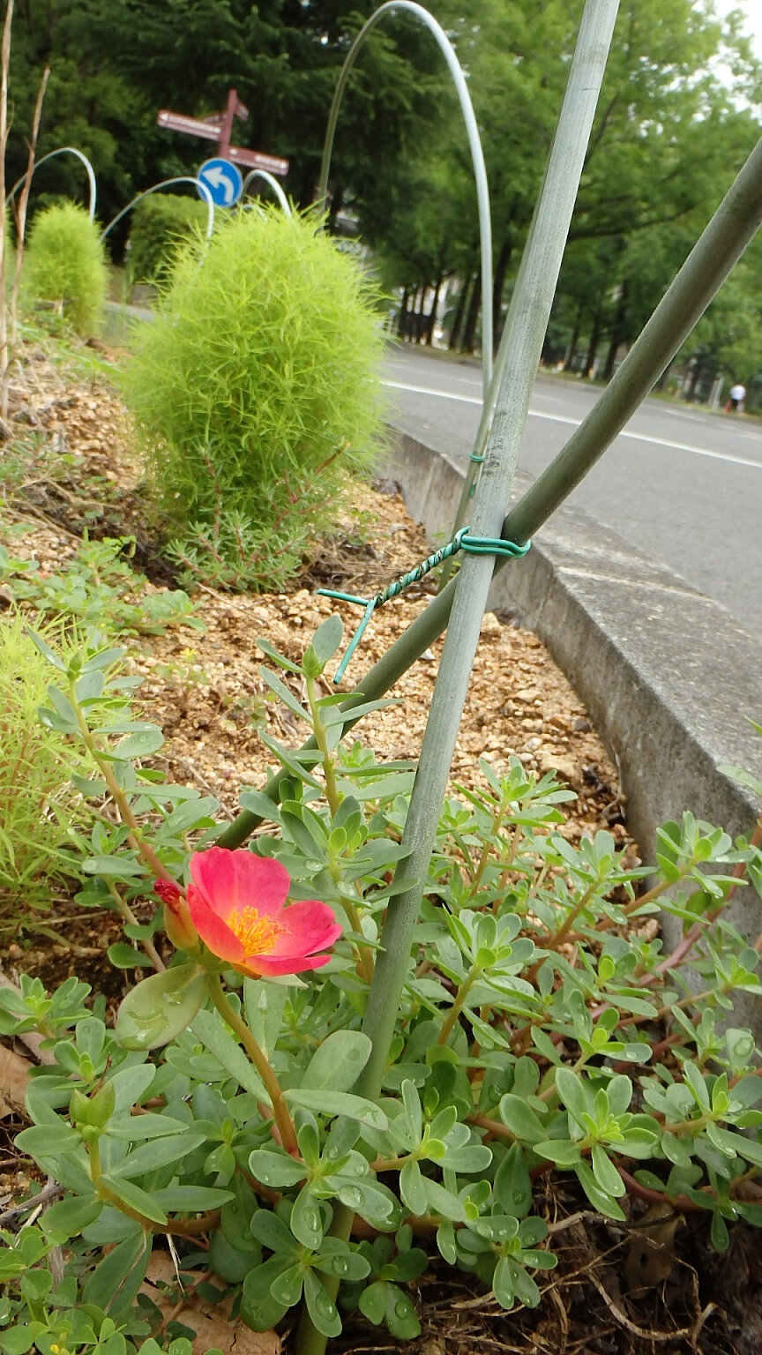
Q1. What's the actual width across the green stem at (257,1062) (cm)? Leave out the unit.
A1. 0.4

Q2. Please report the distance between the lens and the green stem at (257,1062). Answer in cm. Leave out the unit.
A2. 30.1

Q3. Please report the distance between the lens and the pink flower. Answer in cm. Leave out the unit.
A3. 29.6

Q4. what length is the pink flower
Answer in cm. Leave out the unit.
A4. 4.0

